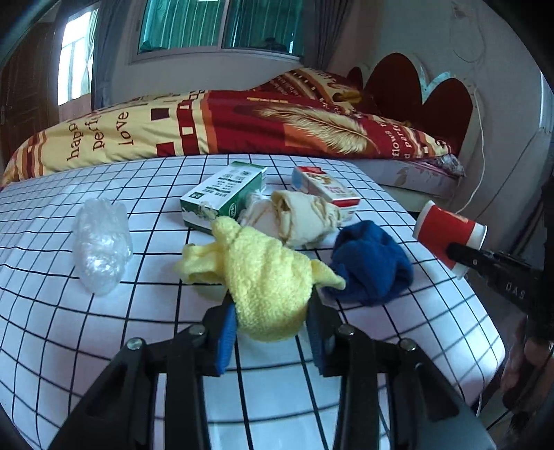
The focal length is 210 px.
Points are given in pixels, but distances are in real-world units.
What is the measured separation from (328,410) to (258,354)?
0.07m

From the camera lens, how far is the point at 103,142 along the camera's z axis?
36.4 cm

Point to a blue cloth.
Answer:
(372,263)

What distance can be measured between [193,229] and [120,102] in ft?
6.74

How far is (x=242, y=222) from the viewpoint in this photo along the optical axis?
21.4 cm

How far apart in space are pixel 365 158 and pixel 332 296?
0.50 meters

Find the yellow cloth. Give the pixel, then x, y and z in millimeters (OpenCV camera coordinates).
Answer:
[266,276], at (-2, 20, 105)

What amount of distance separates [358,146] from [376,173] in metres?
0.13

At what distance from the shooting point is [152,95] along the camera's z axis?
49.00 inches

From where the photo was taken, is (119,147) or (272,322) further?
(119,147)

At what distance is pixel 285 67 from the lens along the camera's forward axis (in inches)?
57.00

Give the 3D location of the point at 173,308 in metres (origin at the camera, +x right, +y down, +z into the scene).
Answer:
(-0.079, 0.059, 0.154)

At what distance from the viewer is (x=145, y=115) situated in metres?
0.38

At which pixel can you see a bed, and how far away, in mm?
(242, 120), 432 mm

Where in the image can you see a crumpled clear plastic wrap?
[102, 242]

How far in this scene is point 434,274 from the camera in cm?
20.9

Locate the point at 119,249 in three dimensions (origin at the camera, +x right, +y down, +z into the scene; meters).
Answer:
(-0.135, 0.011, 0.154)

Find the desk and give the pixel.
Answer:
[51,328]

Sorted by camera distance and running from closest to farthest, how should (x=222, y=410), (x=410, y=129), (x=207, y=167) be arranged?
1. (x=222, y=410)
2. (x=207, y=167)
3. (x=410, y=129)

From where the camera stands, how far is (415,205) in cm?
72.5

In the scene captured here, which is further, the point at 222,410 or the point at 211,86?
the point at 211,86

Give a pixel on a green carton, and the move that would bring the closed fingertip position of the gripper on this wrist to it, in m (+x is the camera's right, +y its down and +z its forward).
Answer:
[224,194], offset (-0.050, -0.081, 0.097)

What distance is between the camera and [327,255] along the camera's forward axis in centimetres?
22.2
